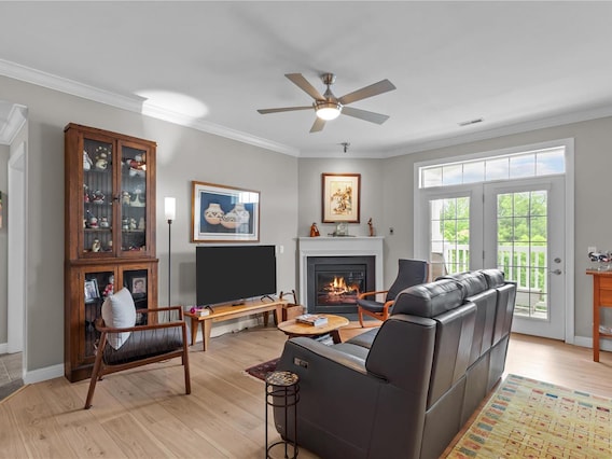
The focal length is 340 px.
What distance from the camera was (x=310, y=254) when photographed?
5560 mm

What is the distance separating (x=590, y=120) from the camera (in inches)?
158

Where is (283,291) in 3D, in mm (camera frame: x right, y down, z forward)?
(-355, 986, 5367)

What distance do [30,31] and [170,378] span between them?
2976 mm

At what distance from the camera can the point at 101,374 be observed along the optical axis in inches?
101

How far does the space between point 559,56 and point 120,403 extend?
4.49 meters

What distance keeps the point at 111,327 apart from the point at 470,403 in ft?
9.07

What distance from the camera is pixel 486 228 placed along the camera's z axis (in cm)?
478

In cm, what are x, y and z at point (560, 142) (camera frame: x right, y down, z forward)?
(313, -107, 420)

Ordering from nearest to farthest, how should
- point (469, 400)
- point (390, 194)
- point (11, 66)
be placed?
point (469, 400) → point (11, 66) → point (390, 194)

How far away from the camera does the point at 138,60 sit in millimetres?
2812

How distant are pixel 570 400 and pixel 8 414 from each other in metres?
4.33

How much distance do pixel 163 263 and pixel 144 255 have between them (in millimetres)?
424

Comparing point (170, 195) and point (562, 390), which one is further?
point (170, 195)

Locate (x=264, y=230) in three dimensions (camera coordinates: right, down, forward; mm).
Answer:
(-638, 9, 5164)

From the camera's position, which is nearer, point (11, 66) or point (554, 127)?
point (11, 66)

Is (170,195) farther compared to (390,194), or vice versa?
(390,194)

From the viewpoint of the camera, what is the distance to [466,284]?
2227 millimetres

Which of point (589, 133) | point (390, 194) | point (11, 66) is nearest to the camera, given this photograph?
point (11, 66)

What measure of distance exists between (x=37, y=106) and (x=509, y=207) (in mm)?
5485

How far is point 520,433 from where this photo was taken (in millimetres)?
2269

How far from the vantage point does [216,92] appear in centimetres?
342

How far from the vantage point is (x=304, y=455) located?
204 centimetres
